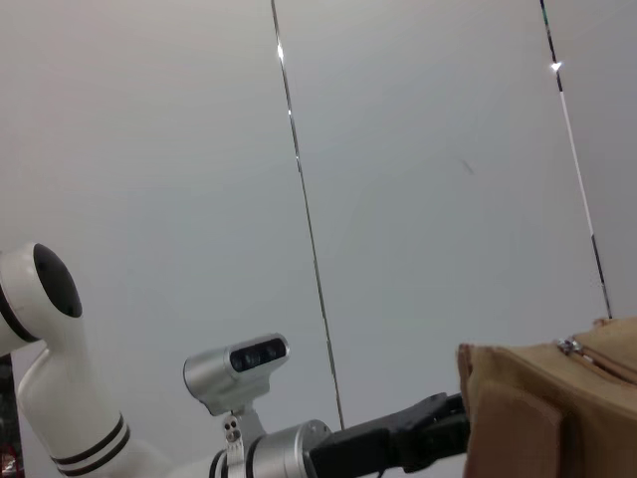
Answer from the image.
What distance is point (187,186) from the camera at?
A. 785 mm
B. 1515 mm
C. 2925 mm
A
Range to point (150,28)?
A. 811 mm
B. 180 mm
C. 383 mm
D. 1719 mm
A
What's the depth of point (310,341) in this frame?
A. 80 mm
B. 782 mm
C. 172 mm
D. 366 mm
B
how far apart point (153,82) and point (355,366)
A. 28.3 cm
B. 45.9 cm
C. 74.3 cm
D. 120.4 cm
B
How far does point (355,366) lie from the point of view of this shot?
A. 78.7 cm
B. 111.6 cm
A
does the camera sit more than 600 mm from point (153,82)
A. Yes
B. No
A
